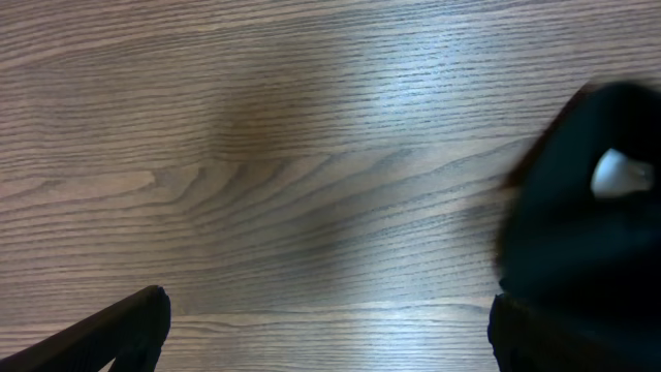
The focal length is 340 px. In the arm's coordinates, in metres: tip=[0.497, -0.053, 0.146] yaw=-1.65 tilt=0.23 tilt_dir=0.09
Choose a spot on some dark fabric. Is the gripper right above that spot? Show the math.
Dark fabric: at (581, 257)
Where the gripper would land: (339, 186)
Offset right in the picture ≈ 0.175 m
Offset up in the picture ≈ -0.048 m
Picture right, in the arm's axes = (cos(yaw), sin(yaw)) = (cos(-1.65), sin(-1.65)) = (-0.079, -0.997)
Picture up, in the arm's axes = (-sin(yaw), cos(yaw)) = (0.997, -0.079)
Move = offset right · picture right + offset up · picture up = 0.175 · (-0.079, -0.997) + (-0.048) · (0.997, -0.079) = (-0.062, -0.171) m
New position = tip + move = (0.497, -0.053) + (-0.062, -0.171) = (0.435, -0.224) m
Distance to move = √((-0.062)² + (-0.171)²) = 0.182 m
Lined up (within 0.02 m)? 0.182 ≥ 0.02, so no
